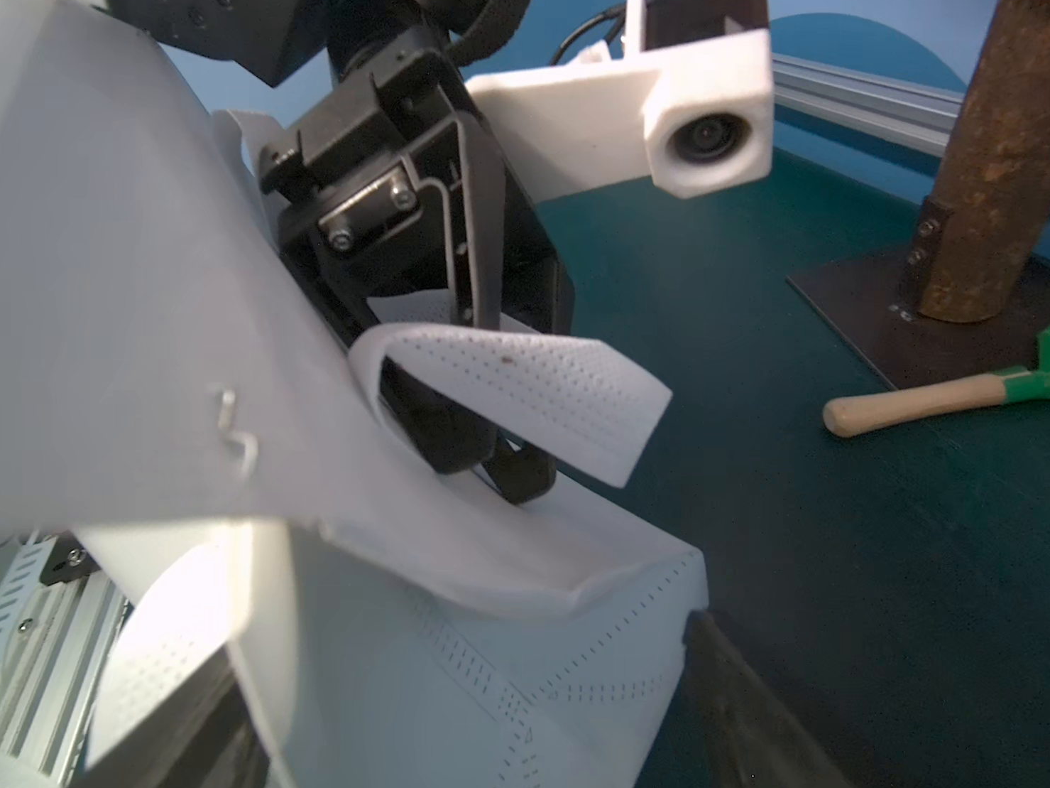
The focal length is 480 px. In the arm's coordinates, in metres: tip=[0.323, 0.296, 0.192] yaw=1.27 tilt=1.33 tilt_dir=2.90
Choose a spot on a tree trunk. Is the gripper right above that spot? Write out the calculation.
Tree trunk: at (1011, 157)
Where the gripper would land: below the picture
Offset right in the picture: about 0.277 m
Offset up in the picture: about 0.229 m
Picture right, in the arm's axes = (cos(yaw), sin(yaw)) = (cos(1.27), sin(1.27)) = (0.296, 0.955)
Picture up, in the arm's axes = (-sin(yaw), cos(yaw)) = (-0.955, 0.296)
Move = offset right * picture right + offset up * picture up = 0.277 * (0.296, 0.955) + 0.229 * (-0.955, 0.296) = (-0.137, 0.332) m
Goal = tip + move = (0.323, 0.296) + (-0.137, 0.332) = (0.186, 0.628) m
Distance to move = sqrt((-0.137)^2 + 0.332^2) = 0.359 m
Lined up (within 0.02 m)? 0.359 >= 0.02, so no
